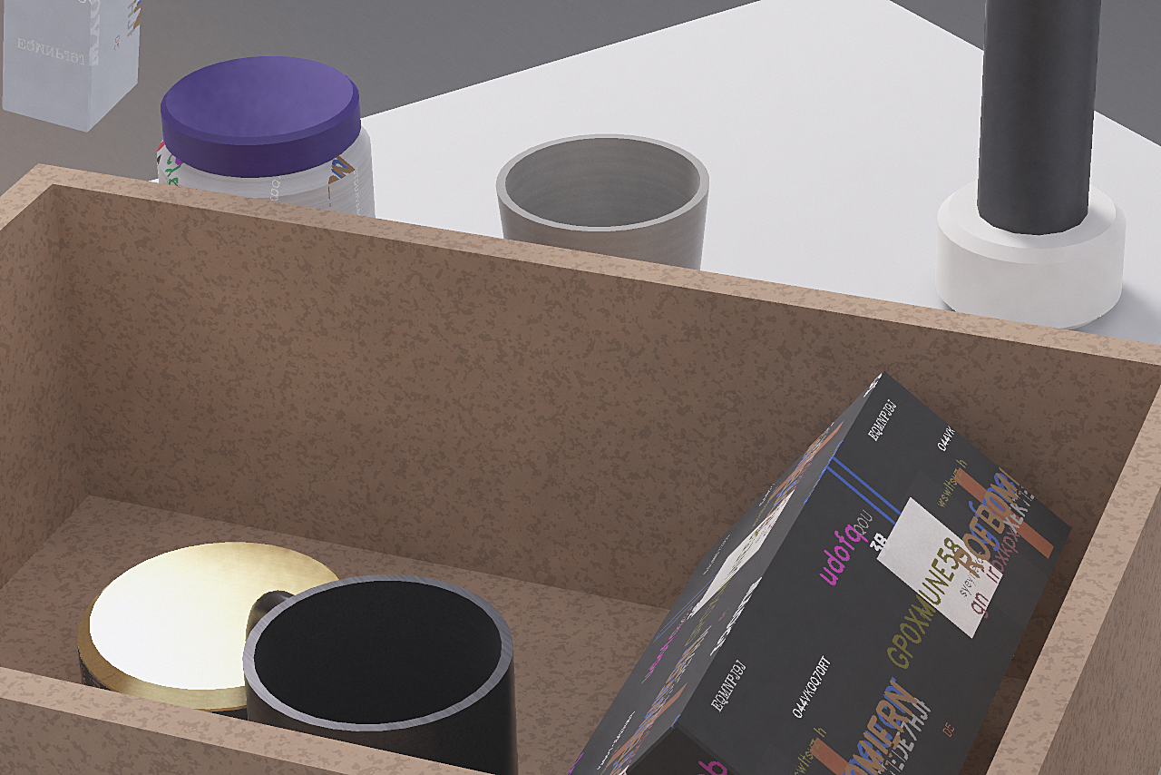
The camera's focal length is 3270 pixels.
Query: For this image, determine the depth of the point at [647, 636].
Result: 1.020 m from the camera.
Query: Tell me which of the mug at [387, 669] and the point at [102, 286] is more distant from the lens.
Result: Looks like the point at [102, 286].
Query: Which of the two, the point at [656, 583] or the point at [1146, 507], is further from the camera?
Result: The more distant is the point at [656, 583].
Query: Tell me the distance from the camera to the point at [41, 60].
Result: Close to 1.238 m.
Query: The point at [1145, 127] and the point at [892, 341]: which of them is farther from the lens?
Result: It's the point at [1145, 127].
